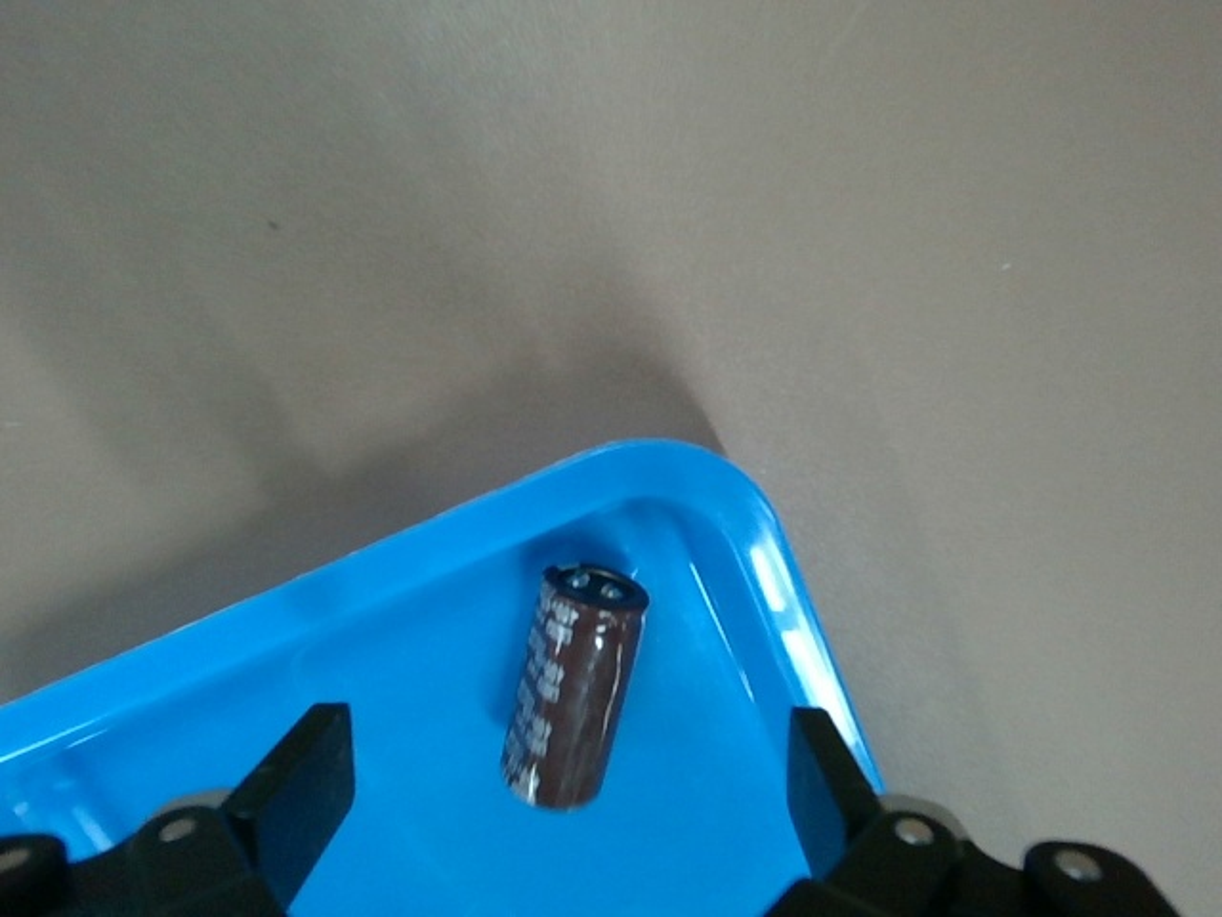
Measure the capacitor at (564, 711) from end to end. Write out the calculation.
Actual span ~ 6.7 cm
Opposite edges: (540, 807), (602, 567)
Apparent span = sqrt((602 - 540)**2 + (807 - 567)**2) = 248 px
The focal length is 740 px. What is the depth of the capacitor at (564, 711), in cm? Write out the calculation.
Distance from the camera = focal length * actual span / apparent span = 740 * 6.7 / 248 = 20.0 cm
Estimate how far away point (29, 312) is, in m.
0.190
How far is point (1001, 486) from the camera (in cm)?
21.5
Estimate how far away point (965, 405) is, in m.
0.209
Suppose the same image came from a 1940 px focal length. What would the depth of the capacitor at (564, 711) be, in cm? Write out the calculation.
Distance from the camera = focal length * actual span / apparent span = 1940 * 6.7 / 248 = 52.4 cm
